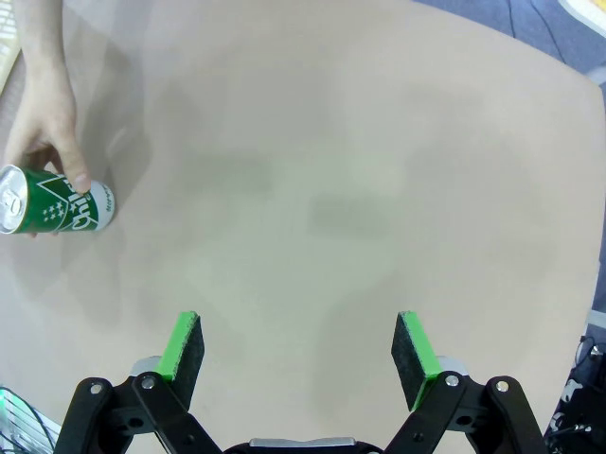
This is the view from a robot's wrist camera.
depth check: point (509, 46) vs point (196, 334), which is farther
A) point (509, 46) B) point (196, 334)
A)
depth check: point (577, 253) vs point (407, 338), which is farther
A) point (577, 253) B) point (407, 338)
A)
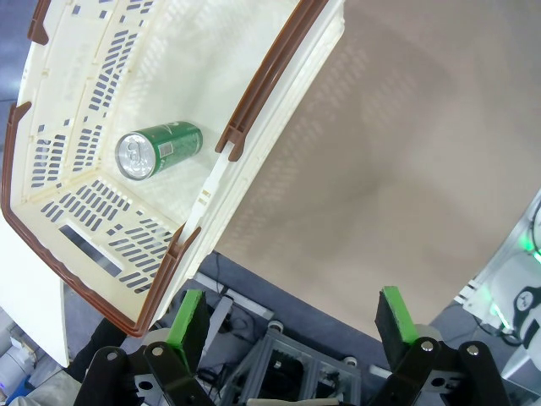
depth check: point (241, 342) vs point (193, 59), which is farther
A) point (241, 342) B) point (193, 59)
A)
depth check: point (374, 375) vs point (329, 108), which is farther
A) point (374, 375) B) point (329, 108)
A)
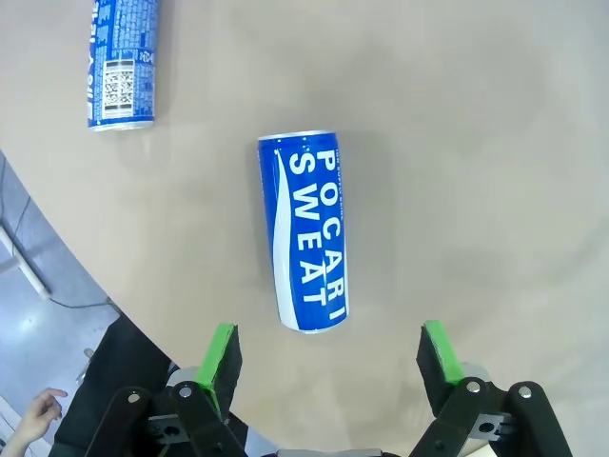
depth check: point (461, 46) vs point (434, 306), which is farther
A) point (461, 46) B) point (434, 306)
B)
depth check: point (77, 263) vs point (284, 261), which is farther
A) point (77, 263) B) point (284, 261)
A)
